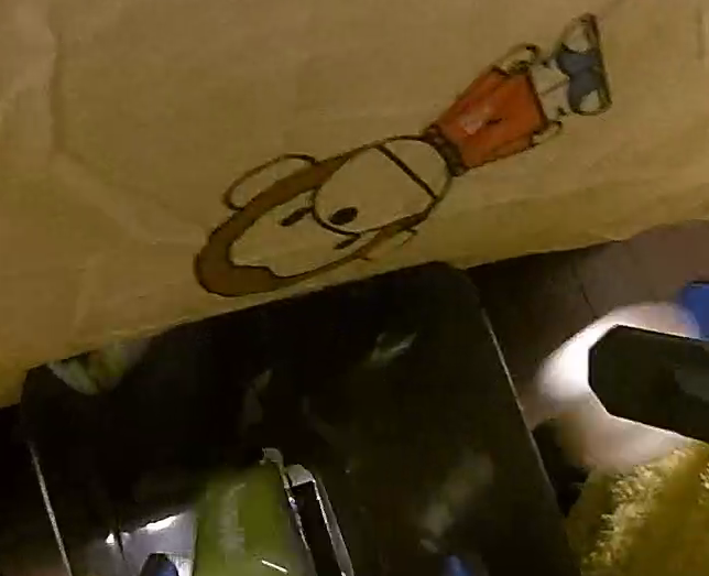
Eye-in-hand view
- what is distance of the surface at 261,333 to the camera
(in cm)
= 25.9
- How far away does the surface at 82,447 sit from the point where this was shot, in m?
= 0.222
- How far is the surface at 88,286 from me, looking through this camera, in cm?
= 15.9
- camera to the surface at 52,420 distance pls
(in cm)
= 22.0
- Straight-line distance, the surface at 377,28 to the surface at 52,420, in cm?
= 17.6
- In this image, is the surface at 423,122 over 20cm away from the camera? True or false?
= False
